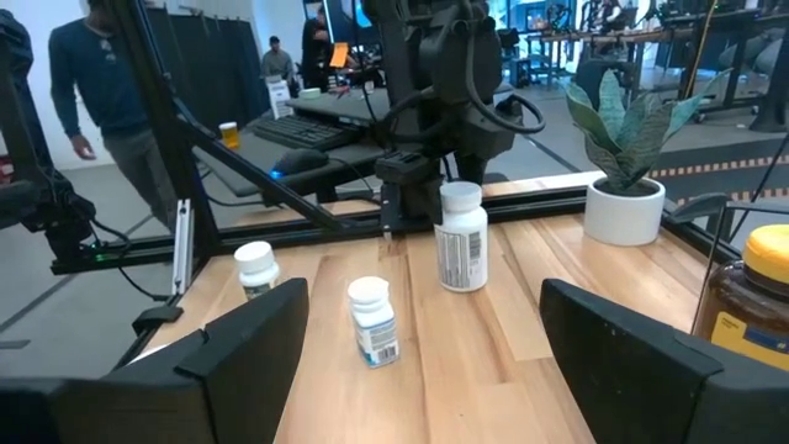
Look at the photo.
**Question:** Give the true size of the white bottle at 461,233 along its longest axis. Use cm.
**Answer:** 13.7

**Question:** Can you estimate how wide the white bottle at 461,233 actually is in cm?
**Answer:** 5.9

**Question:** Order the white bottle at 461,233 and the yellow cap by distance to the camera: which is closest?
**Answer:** yellow cap

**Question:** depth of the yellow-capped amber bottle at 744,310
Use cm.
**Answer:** 21.8

